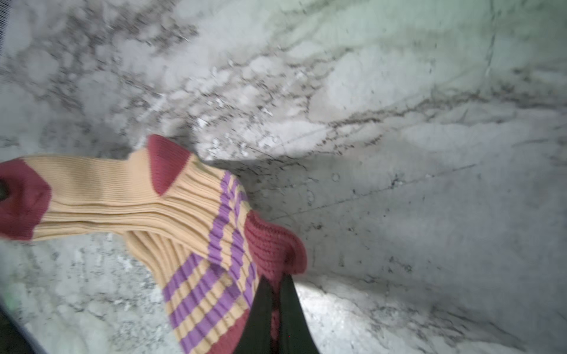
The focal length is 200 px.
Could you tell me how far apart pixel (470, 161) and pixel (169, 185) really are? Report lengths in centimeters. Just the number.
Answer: 21.8
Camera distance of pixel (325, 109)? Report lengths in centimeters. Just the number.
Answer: 14.6
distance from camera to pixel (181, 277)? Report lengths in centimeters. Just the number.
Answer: 17.2
